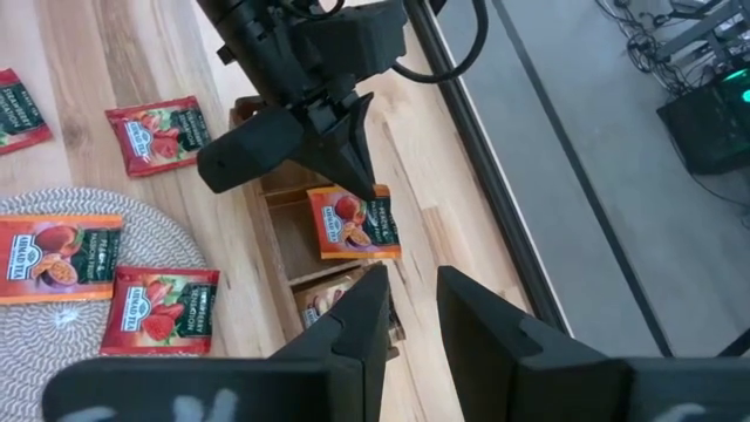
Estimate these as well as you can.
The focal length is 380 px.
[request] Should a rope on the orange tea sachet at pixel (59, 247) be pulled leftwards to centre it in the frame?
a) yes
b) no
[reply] b
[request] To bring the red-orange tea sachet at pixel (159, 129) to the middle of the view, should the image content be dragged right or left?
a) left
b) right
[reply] b
